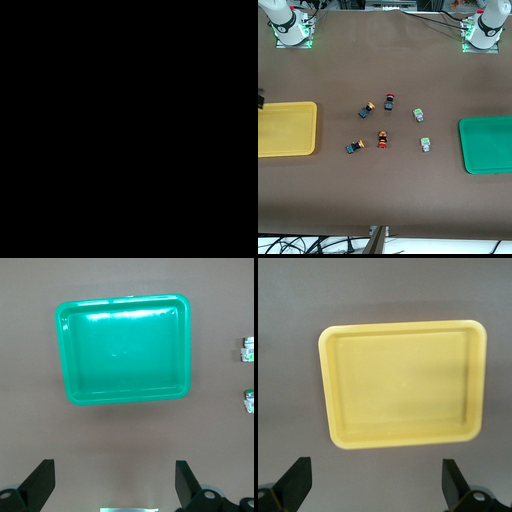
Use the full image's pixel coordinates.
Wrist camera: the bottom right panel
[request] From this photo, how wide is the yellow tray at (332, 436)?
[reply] 33.8 centimeters
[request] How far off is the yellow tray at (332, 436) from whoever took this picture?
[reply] 48.3 centimeters
